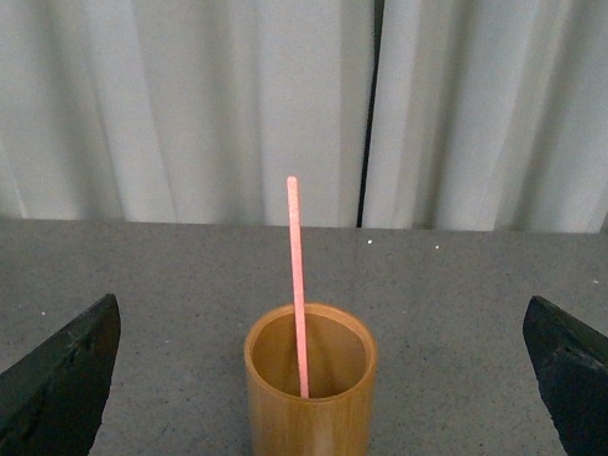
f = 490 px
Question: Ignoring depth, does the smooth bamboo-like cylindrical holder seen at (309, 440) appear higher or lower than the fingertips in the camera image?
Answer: In the camera image, the smooth bamboo-like cylindrical holder seen at (309, 440) appears lower than the fingertips.

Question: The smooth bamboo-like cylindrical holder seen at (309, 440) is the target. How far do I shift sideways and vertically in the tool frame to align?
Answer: The gripper should go 1.3 centimeters to the right and 18.9 centimeters down.

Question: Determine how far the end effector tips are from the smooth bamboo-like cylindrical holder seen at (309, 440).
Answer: It's 21.2 centimeters.

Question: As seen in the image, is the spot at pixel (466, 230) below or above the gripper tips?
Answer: In the image, the spot at pixel (466, 230) is above the gripper tips.

